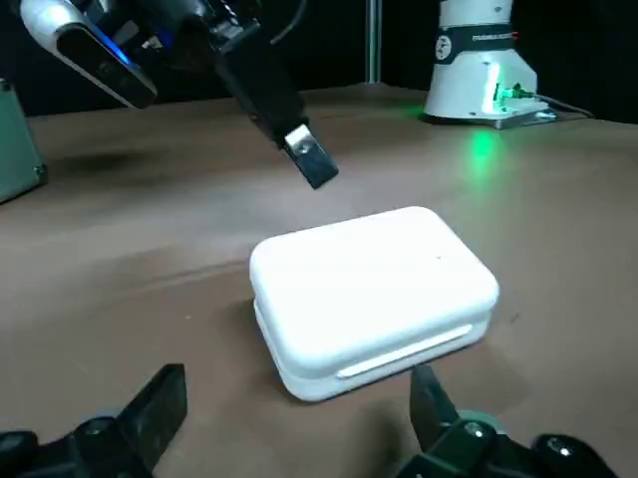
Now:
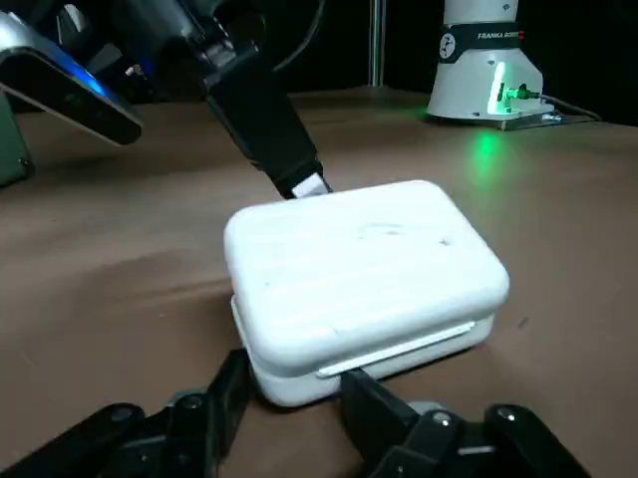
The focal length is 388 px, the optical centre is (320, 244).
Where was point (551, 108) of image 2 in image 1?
[545, 106]
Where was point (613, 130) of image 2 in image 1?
[604, 128]
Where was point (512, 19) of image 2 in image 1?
[506, 21]
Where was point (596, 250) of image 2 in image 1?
[584, 249]
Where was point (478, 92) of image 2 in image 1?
[473, 92]
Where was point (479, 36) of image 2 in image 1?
[474, 38]
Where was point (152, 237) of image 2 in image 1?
[168, 243]
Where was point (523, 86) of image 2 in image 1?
[518, 85]
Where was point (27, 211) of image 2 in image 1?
[46, 219]
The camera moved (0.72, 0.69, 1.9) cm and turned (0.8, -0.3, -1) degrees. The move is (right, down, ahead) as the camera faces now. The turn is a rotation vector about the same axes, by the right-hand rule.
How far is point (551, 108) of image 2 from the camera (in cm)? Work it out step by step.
In image 1: (545, 106)
Lens distortion: small
Without the rotation = (545, 106) rotated by (-0.8, 0.3, 1) degrees = (549, 116)
Disparity in y = 116 - 108 = 8 px, too small to triangulate
Depth by eye ≈ 64.8 cm
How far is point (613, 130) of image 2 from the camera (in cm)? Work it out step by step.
In image 1: (604, 128)
Lens distortion: small
Without the rotation = (604, 128) rotated by (-0.8, 0.3, 1) degrees = (608, 138)
Disparity in y = 138 - 130 = 8 px, too small to triangulate
Depth by eye ≈ 57.3 cm
